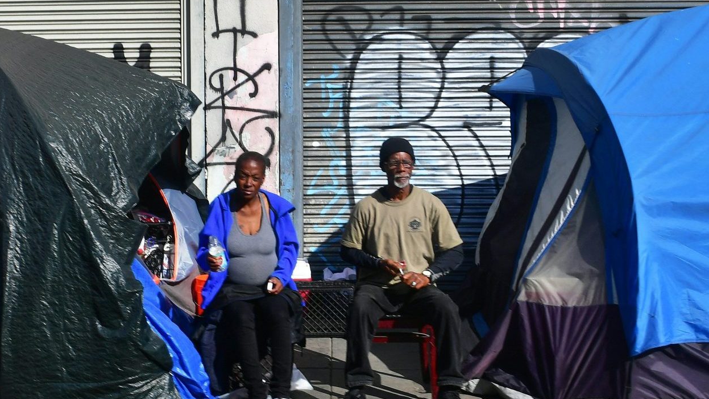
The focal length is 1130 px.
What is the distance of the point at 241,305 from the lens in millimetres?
5903

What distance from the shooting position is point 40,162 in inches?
225

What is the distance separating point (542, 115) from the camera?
6.90m

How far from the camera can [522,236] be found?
21.6 ft

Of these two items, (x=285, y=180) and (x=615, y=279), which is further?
(x=285, y=180)

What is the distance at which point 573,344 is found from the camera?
5.95 meters

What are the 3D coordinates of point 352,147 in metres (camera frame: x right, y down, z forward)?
(-0.02, -0.39, 8.60)

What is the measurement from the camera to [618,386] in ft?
19.2

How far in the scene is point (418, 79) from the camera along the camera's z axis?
8586 mm

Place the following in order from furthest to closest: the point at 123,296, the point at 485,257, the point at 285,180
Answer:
the point at 285,180, the point at 485,257, the point at 123,296

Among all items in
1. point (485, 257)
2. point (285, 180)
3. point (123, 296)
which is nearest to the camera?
point (123, 296)

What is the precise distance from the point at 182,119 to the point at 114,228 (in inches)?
41.1

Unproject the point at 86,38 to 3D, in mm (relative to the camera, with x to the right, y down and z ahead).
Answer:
(-2039, -1226, 8454)

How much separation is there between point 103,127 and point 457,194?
334 cm

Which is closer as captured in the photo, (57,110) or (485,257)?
(57,110)

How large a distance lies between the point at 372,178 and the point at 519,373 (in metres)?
2.83

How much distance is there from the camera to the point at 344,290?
7.63 metres

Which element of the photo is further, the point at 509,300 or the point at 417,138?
the point at 417,138

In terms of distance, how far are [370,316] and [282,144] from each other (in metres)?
2.60

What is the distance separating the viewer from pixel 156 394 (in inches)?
222

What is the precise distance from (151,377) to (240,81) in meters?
3.22

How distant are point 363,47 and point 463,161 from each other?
1138 mm

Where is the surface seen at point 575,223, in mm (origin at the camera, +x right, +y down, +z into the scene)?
(1162, 123, 6146)
